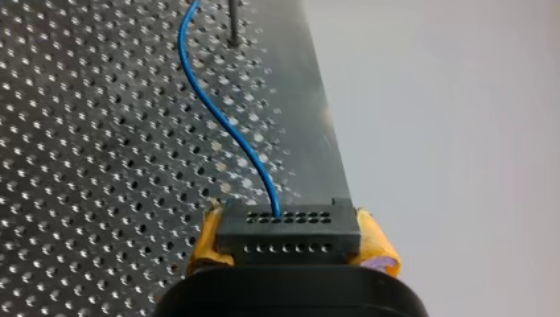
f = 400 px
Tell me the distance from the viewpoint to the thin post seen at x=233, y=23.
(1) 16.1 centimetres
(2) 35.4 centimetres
2
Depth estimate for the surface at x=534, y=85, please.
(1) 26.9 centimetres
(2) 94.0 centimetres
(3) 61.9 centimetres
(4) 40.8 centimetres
4
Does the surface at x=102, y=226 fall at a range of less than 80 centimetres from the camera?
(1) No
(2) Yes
2
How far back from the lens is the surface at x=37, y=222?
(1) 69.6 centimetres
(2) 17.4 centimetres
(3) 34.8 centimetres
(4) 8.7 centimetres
3
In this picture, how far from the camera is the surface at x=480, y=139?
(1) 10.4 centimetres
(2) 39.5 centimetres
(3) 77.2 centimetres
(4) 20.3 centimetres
2
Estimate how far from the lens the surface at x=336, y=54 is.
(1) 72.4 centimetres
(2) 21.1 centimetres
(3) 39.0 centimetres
3
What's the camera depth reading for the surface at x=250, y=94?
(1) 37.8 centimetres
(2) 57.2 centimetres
1
